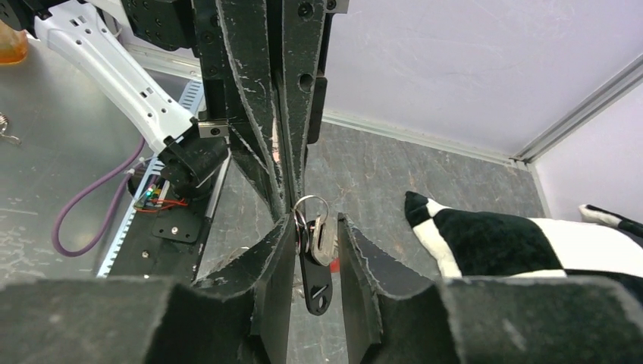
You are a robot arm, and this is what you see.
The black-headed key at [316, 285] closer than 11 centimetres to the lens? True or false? false
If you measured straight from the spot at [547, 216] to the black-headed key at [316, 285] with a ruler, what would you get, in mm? 779 millimetres
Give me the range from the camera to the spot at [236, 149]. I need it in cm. 20.2 centimetres
